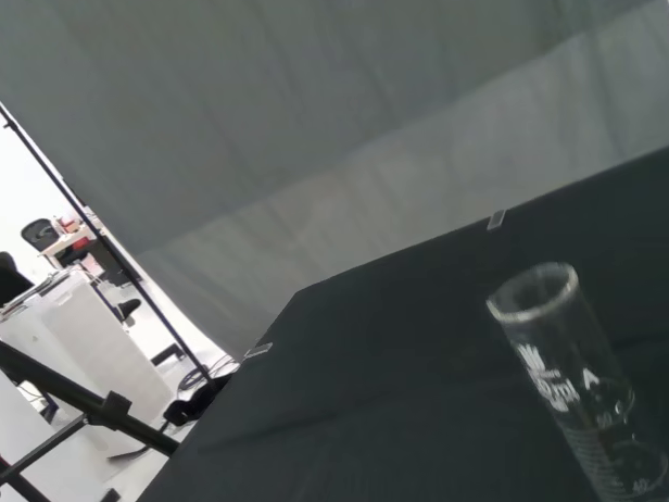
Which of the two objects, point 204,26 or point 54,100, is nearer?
point 204,26

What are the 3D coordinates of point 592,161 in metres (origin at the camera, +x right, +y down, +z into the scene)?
(0.609, -0.212, 1.574)

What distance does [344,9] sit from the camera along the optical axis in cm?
162.8

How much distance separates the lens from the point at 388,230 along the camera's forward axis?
191.4cm

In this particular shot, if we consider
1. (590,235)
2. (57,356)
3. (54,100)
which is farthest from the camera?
(57,356)

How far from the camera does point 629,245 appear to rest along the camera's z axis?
23.57 inches

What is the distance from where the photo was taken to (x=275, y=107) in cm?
185.8

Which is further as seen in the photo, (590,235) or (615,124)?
(615,124)

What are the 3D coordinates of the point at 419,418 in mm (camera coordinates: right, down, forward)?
(70, 138, 547)

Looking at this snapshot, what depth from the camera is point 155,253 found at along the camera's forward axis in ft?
7.80

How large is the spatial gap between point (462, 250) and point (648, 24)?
898 millimetres

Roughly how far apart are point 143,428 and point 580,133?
1.21 meters

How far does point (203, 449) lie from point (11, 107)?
6.439ft

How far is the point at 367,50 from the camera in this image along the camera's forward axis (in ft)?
5.45

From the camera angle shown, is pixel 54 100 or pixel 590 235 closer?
pixel 590 235

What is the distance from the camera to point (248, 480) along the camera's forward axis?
0.61 meters

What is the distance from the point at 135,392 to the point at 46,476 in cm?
57.6

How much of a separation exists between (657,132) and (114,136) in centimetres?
158.1

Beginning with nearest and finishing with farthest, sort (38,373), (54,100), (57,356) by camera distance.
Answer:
(38,373) < (54,100) < (57,356)

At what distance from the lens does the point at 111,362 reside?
270.5 cm

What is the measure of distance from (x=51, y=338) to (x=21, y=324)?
12.4cm

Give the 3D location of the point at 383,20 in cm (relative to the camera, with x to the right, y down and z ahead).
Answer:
(11.9, -55.6, 160.3)

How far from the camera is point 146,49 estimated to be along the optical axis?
1.93 meters
